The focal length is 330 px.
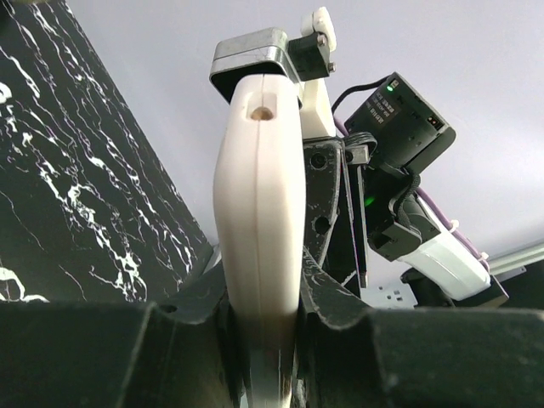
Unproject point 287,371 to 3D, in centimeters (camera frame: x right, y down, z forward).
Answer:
(0.4, 4.5, 9.0)

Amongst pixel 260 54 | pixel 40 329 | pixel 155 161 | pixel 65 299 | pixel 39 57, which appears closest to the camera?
pixel 40 329

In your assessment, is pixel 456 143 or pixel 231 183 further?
pixel 456 143

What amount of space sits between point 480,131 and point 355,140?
61.0cm

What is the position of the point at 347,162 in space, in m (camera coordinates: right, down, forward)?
(0.041, -0.024, 0.182)

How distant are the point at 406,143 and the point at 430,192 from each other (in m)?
0.54

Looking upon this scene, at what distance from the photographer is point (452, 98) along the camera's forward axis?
0.64m

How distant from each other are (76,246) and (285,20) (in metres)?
0.52

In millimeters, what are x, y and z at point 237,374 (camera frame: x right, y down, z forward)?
(-10, 46, 91)

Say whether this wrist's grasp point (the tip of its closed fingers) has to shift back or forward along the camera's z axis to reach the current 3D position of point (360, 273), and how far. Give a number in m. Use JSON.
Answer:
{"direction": "forward", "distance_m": 0.053}

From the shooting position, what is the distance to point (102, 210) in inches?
17.51

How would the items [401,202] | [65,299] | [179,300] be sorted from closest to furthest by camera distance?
[179,300] → [401,202] → [65,299]

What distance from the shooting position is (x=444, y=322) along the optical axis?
0.108ft

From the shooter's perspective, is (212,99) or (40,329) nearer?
(40,329)

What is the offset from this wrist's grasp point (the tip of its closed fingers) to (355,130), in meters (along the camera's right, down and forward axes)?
(0.062, -0.076, 0.093)

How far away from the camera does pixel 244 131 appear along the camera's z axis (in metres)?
0.07

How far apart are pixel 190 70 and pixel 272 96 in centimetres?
64.2

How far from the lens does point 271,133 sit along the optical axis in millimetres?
70

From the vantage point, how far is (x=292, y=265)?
0.221 ft

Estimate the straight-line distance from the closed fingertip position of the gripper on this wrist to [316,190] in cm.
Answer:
4.3

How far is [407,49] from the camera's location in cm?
61.8

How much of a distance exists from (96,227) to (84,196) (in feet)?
0.14

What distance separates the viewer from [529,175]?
68.6 centimetres

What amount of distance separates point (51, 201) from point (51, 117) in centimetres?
12.7

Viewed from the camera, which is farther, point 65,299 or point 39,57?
point 39,57

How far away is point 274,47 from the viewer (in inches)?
6.31

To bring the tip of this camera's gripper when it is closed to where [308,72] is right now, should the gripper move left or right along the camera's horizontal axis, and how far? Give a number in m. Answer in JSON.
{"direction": "right", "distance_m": 0.021}
